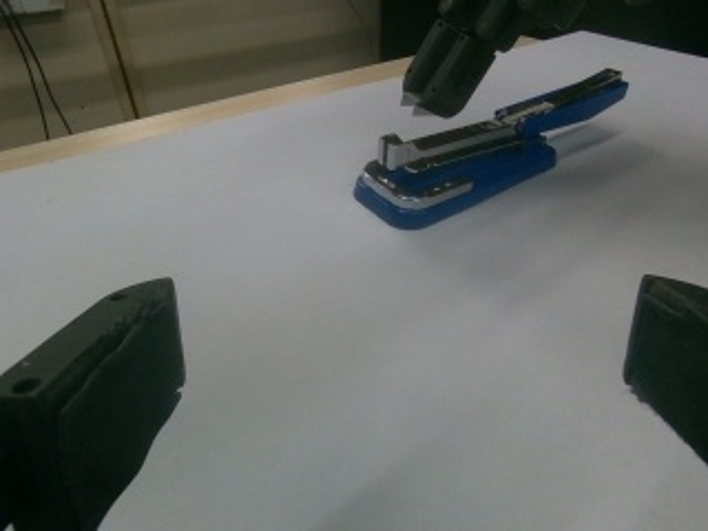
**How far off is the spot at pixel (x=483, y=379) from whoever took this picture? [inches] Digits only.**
7.1

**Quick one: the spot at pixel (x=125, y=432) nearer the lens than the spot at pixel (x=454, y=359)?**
yes

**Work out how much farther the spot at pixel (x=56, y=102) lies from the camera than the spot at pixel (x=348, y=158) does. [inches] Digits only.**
34.9

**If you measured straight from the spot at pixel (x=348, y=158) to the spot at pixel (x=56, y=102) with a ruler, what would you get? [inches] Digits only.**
47.9

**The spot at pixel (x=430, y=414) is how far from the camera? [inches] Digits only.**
6.6

